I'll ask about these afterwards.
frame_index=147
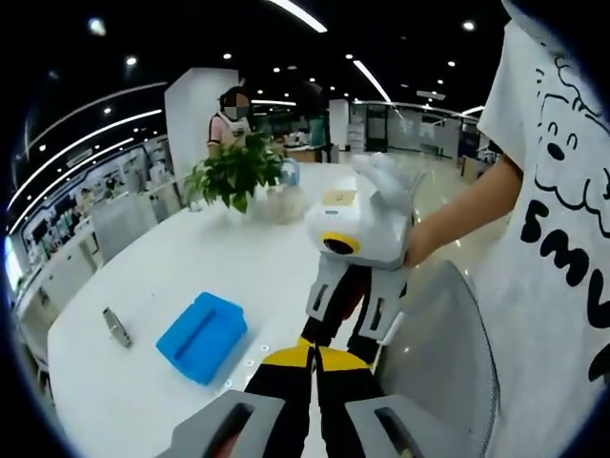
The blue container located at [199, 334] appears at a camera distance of 0.35 meters.
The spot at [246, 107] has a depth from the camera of 1.20 meters.
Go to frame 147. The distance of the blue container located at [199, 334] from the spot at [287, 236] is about 0.41 meters.
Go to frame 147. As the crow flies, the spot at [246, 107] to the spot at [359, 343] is 1.66 meters.
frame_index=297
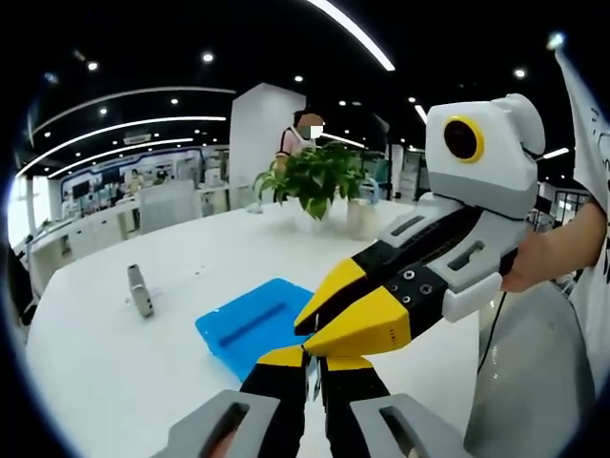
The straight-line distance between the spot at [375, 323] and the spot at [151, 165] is 5.61 meters.
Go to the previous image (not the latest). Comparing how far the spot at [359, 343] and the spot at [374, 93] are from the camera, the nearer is the spot at [359, 343].
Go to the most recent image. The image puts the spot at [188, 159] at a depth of 4.00 meters.
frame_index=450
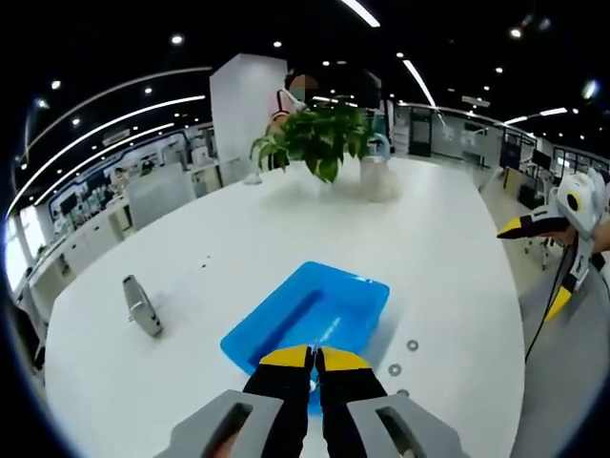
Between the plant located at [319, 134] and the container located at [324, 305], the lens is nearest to the container.
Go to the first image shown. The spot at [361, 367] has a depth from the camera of 0.08 meters.
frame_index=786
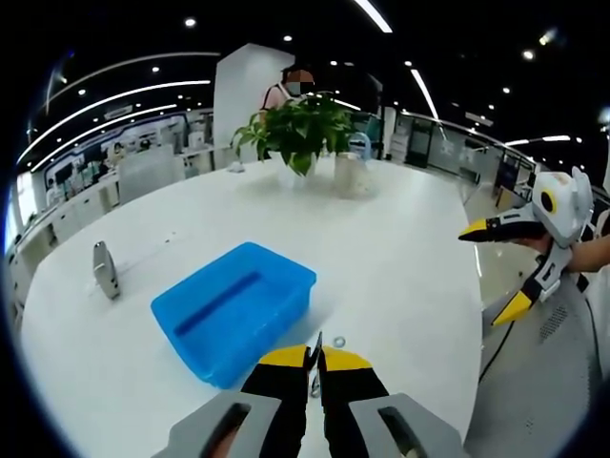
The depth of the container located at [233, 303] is 0.25 meters.
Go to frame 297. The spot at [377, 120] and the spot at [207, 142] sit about 4.52 meters from each other.
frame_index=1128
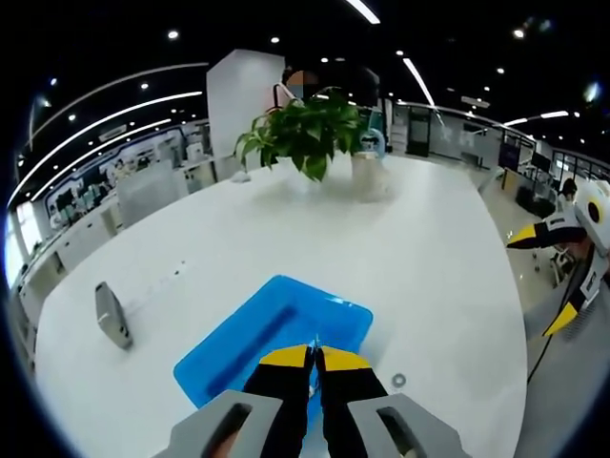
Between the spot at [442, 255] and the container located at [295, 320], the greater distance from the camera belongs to the spot at [442, 255].
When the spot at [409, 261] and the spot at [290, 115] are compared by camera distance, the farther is the spot at [290, 115].
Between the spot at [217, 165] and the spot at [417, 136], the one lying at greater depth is the spot at [417, 136].
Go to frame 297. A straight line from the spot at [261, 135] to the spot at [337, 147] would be 2.83 meters long.
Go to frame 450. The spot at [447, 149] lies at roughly 4.35 meters from the camera.
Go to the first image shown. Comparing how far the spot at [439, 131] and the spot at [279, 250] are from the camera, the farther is the spot at [439, 131].
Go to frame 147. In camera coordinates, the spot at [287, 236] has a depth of 0.65 meters.
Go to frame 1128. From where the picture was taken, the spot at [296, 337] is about 0.22 meters away.
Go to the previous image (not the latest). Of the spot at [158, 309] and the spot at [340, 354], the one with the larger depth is the spot at [158, 309].
